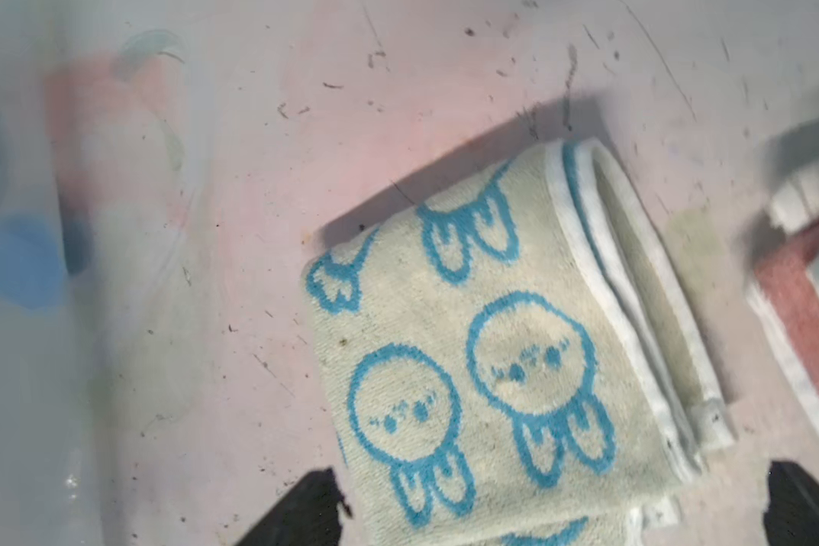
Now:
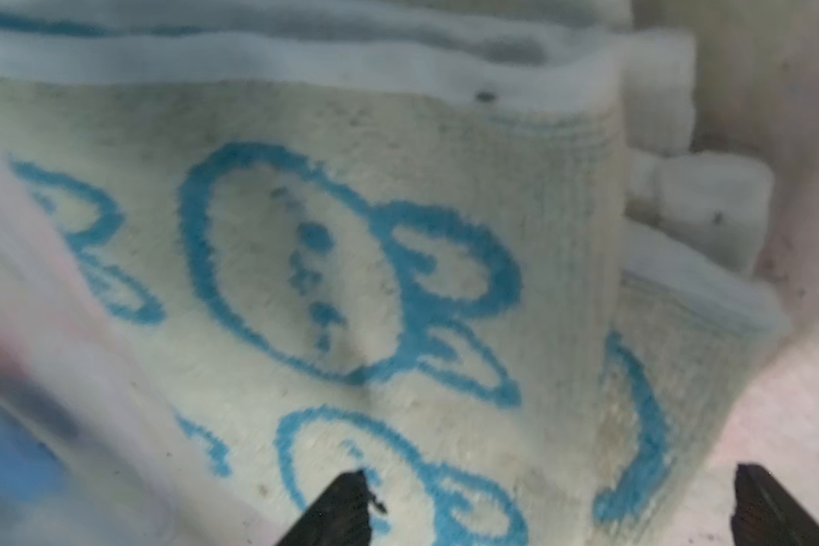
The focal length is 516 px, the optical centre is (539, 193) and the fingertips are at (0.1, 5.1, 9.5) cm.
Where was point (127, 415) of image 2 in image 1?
[148, 287]
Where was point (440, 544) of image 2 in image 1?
[409, 465]
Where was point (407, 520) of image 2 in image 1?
[408, 441]
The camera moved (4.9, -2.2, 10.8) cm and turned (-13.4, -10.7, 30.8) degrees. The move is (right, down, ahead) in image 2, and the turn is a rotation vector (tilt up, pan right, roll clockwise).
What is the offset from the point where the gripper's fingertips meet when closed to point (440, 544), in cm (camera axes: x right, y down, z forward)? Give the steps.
In image 1: (409, 465)
Lens distortion: small
Without the rotation = (409, 465) rotated by (13.4, 10.7, -30.8) degrees = (622, 330)
Shift in y = 330 - 544 = -214 px
Pixels from centre = 330 - 193 = 137 px
Depth = (focal length × move down - pixels from centre × move ahead) / shift = (516 × (-2.2) - 137 × 10.8) / (-214) = (-1135.2 - 1479.6) / (-214) = -2614.8 / (-214) = 12.2 cm
Right of the camera ≈ -2.4 cm
Down from the camera ≈ 7.7 cm
Offset = (right, down, depth) - fingertips = (-2.4, 7.7, 12.2) - (0.1, 5.1, 9.5) = (-2.5, 2.6, 2.7) cm
Between the fingers? no
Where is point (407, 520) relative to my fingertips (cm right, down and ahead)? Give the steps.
In image 1: (408, 441)
Lens distortion: small
Without the rotation = (408, 441) rotated by (13.4, 10.7, -30.8) degrees = (611, 313)
Shift in y = 313 - 520 = -207 px
Pixels from centre = 313 - 193 = 120 px
Depth = (focal length × move down - pixels from centre × move ahead) / shift = (516 × (-2.2) - 120 × 10.8) / (-207) = (-1135.2 - 1296) / (-207) = -2431.2 / (-207) = 11.7 cm
Right of the camera ≈ -3.0 cm
Down from the camera ≈ 6.9 cm
Offset = (right, down, depth) - fingertips = (-3.0, 6.9, 11.7) - (0.1, 5.1, 9.5) = (-3.1, 1.8, 2.2) cm
Between the fingers? no
